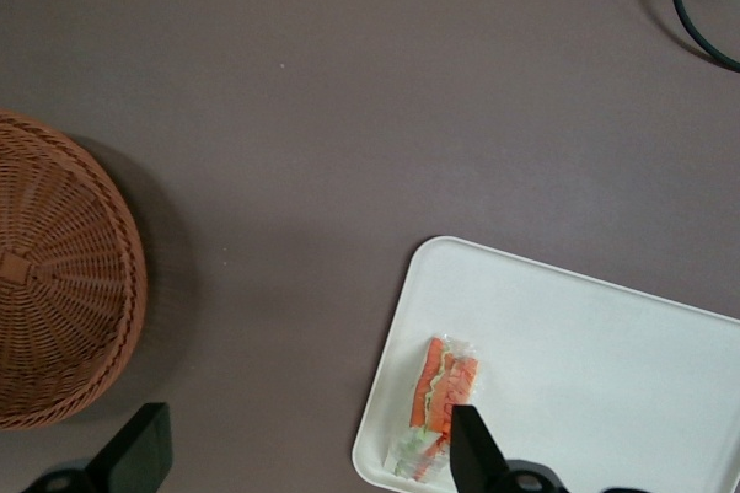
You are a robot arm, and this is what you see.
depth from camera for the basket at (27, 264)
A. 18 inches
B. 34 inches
A
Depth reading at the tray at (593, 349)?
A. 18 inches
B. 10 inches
A
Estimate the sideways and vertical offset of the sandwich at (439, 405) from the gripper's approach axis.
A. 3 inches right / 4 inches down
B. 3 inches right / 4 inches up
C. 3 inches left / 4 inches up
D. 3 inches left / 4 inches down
A
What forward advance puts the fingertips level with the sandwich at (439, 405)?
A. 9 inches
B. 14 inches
A
